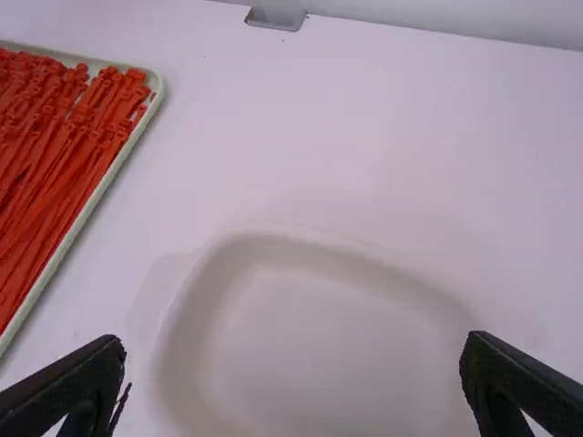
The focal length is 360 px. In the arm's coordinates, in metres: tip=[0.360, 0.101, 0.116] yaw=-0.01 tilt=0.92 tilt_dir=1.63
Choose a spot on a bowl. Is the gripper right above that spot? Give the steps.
Bowl: at (319, 337)
Where the gripper would land: (320, 380)
Offset right in the picture ≈ 0.000 m
Offset up in the picture ≈ 0.026 m
Picture right, in the arm's axes = (cos(yaw), sin(yaw)) = (cos(-0.01), sin(-0.01)) = (1.000, -0.010)
Picture up, in the arm's axes = (-sin(yaw), cos(yaw)) = (0.010, 1.000)
Move = offset right × picture right + offset up × picture up = 0.000 × (1.000, -0.010) + 0.026 × (0.010, 1.000) = (0.000, 0.026) m
New position = tip + move = (0.360, 0.101) + (0.000, 0.026) = (0.360, 0.127) m
Length of the move = √(0.000² + 0.026²) = 0.026 m
Lined up (within 0.02 m)? 0.026 ≥ 0.02, so no
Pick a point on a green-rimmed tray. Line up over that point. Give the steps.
Green-rimmed tray: at (157, 89)
Where the gripper would land: (320, 380)
Offset right in the picture ≈ -0.149 m
Offset up in the picture ≈ 0.264 m
Picture right, in the arm's axes = (cos(yaw), sin(yaw)) = (cos(-0.01), sin(-0.01)) = (1.000, -0.010)
Picture up, in the arm's axes = (-sin(yaw), cos(yaw)) = (0.010, 1.000)
Move = offset right × picture right + offset up × picture up = -0.149 × (1.000, -0.010) + 0.264 × (0.010, 1.000) = (-0.146, 0.265) m
New position = tip + move = (0.360, 0.101) + (-0.146, 0.265) = (0.214, 0.366) m
Length of the move = √((-0.146)² + 0.265²) = 0.303 m
Lined up to begin with (within 0.02 m)? 0.303 ≥ 0.02, so no
